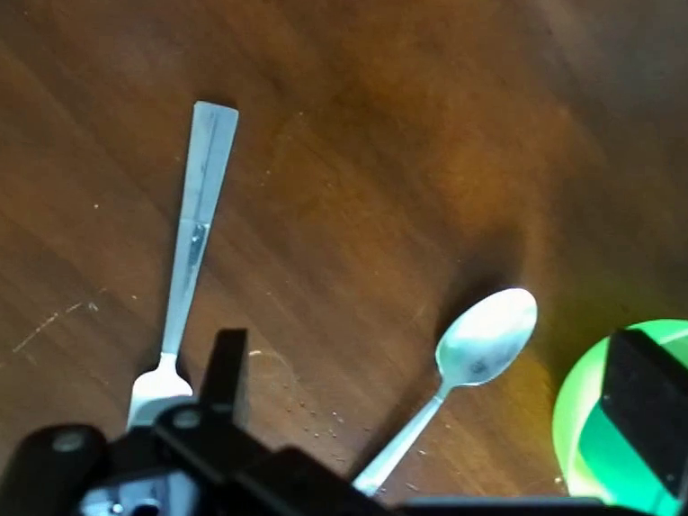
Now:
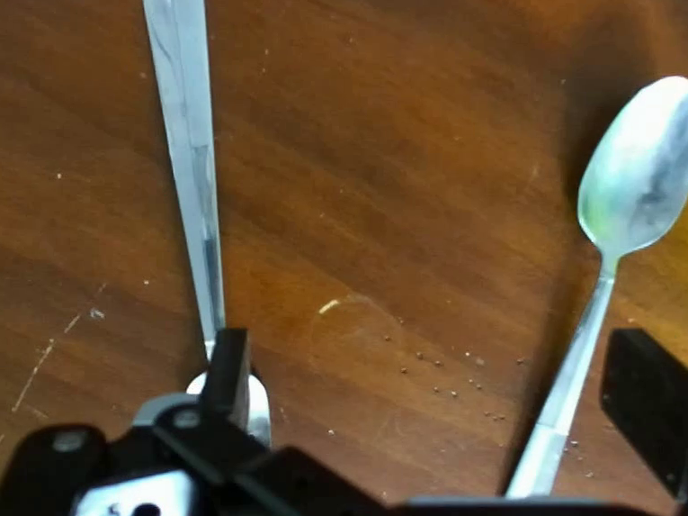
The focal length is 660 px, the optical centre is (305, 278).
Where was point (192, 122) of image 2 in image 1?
[202, 202]
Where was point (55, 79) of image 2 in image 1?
[114, 140]
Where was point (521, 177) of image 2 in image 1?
[409, 313]
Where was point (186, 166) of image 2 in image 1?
[188, 230]
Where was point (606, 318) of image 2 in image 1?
[431, 420]
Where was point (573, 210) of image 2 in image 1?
[434, 346]
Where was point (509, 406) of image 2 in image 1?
[350, 455]
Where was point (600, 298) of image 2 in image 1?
[431, 408]
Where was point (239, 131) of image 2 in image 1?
[231, 219]
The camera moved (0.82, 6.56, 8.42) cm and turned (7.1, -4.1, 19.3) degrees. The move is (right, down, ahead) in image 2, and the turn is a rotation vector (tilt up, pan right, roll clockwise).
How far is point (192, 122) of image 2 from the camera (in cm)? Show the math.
Match in image 1: (202, 202)
Lens distortion: small
Without the rotation = (202, 202) rotated by (-7.1, 4.1, -19.3) degrees = (244, 313)
Disparity in y = 313 - 122 = 191 px
Pixels from centre = 313 - 278 = 35 px
Depth = (focal length * move down - pixels from centre * move ahead) / disparity = (660 * 6.56 - 35 * 8.42) / 191 = (4329.6 - 294.7) / 191 = 4034.9 / 191 = 21.1 cm
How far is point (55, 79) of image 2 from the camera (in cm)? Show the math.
Match in image 1: (114, 140)
Lens distortion: small
Without the rotation = (114, 140) rotated by (-7.1, 4.1, -19.3) degrees = (145, 284)
Disparity in y = 284 - 79 = 205 px
Pixels from centre = 284 - 278 = 6 px
Depth = (focal length * move down - pixels from centre * move ahead) / disparity = (660 * 6.56 - 6 * 8.42) / 205 = (4329.6 - 50.52) / 205 = 4279.08 / 205 = 20.9 cm
